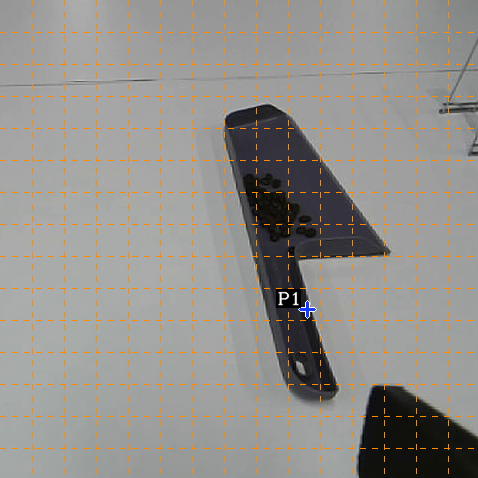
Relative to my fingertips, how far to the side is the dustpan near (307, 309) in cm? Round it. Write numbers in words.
Eleven centimetres to the right.

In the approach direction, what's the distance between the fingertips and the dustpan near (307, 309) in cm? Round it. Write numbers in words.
Twenty-nine centimetres.

